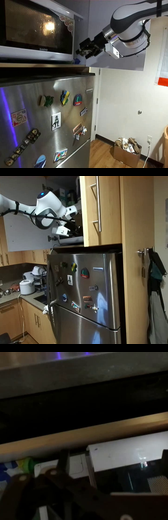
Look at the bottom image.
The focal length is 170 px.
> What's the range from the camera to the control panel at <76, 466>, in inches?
Depth: 11.9 inches.
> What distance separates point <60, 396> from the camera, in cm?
27.3 centimeters.
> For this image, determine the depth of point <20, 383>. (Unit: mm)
Close to 220 millimeters.
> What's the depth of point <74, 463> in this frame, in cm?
30.3 centimeters.
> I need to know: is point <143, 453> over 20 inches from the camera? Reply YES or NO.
NO
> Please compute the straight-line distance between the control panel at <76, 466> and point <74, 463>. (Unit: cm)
Around 0.7 centimeters, point to point.
